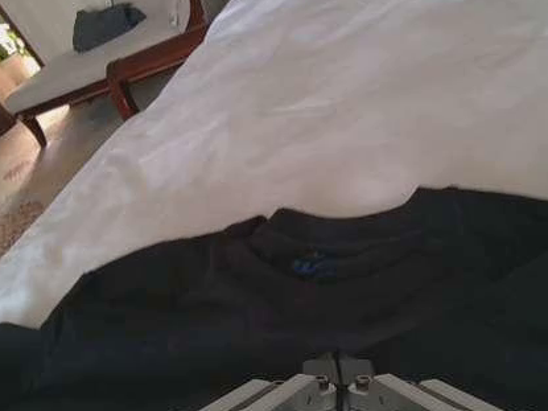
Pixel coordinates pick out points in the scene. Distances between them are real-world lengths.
Input: how far between pixel [313, 132] and pixel [349, 278]
Output: 242 mm.
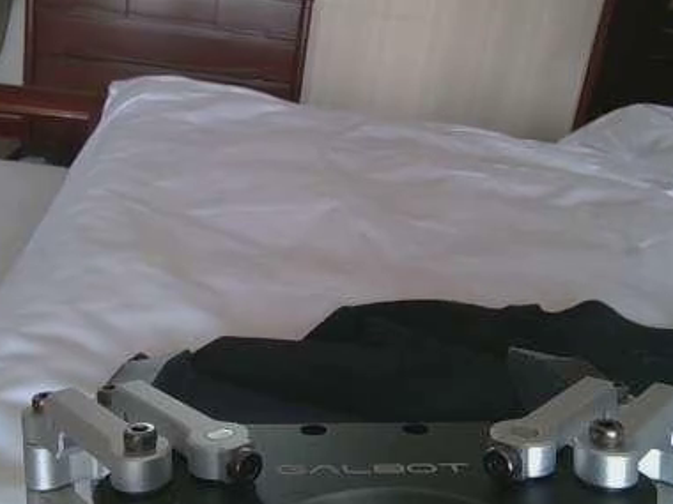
Input: how far between pixel [323, 195] and pixel [606, 310]
Output: 352 mm.
